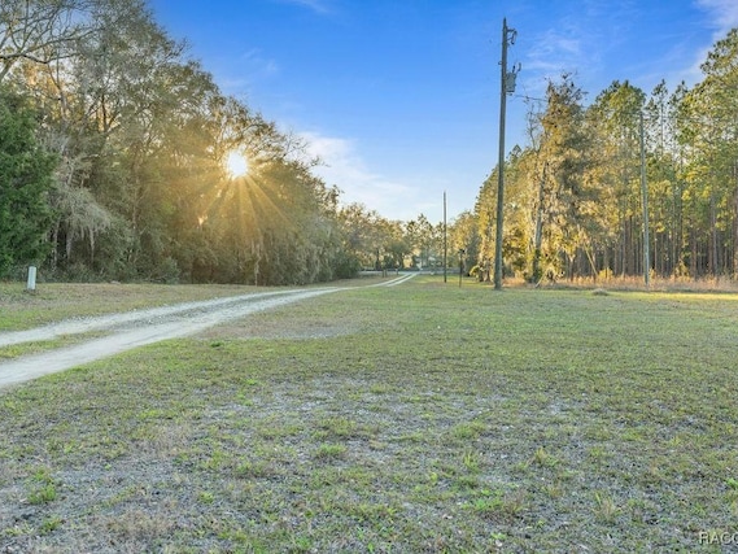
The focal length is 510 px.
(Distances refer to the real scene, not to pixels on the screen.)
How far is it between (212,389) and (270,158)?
3185 cm

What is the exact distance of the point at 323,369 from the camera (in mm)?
5976

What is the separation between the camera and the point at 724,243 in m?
42.2

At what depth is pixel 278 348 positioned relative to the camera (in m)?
7.54

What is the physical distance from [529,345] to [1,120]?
57.2ft

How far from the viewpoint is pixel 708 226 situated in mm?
42801

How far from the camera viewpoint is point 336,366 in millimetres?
6098

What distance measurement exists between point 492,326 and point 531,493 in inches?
293

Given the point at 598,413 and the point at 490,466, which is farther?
the point at 598,413

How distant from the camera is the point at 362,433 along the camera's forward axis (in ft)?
11.9

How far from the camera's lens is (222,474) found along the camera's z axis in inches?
116

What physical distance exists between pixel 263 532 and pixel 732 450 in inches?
114

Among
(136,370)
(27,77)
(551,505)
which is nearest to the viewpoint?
(551,505)

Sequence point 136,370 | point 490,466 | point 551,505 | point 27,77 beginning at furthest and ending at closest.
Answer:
point 27,77, point 136,370, point 490,466, point 551,505

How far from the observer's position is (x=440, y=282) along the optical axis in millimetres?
48317

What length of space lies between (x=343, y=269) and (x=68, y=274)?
37.0m

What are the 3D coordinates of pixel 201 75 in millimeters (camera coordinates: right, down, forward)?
(-10097, -12142, 31264)

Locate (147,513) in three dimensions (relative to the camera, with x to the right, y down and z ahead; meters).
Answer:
(-1.07, 1.14, 2.51)

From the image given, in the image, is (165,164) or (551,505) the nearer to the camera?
(551,505)

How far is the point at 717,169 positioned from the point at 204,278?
3243 centimetres

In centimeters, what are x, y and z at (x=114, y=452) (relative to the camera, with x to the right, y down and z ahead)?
(-163, 113, 334)

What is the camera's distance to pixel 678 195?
43190 millimetres

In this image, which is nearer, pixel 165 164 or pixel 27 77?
pixel 27 77
